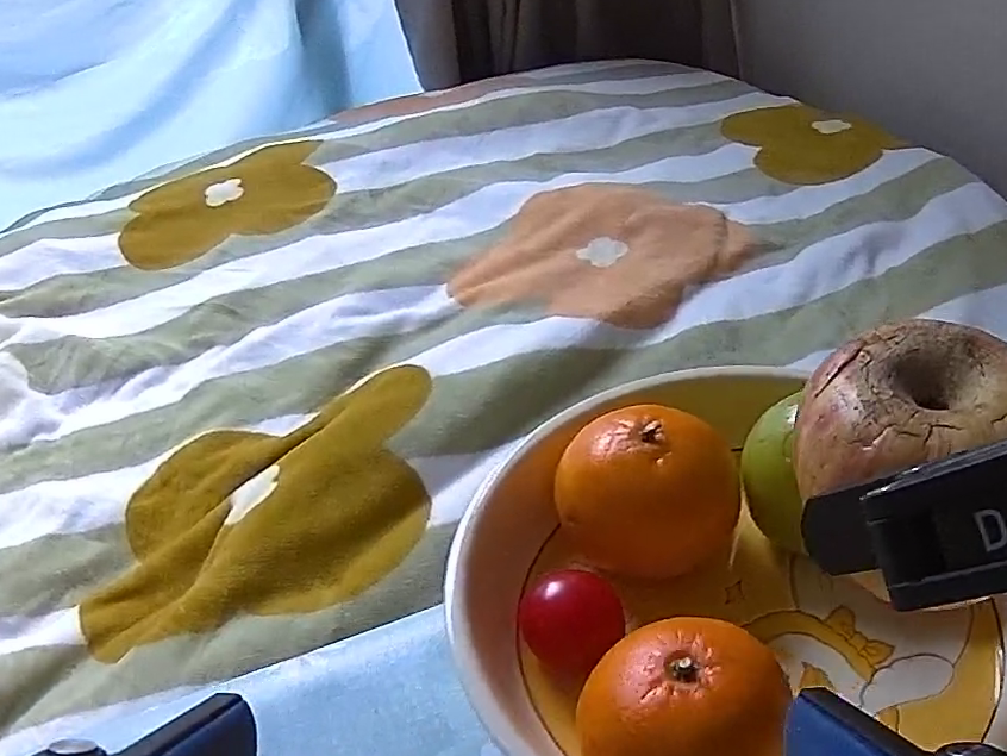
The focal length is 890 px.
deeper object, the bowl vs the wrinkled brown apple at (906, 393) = the bowl
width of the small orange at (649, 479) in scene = 6 centimeters
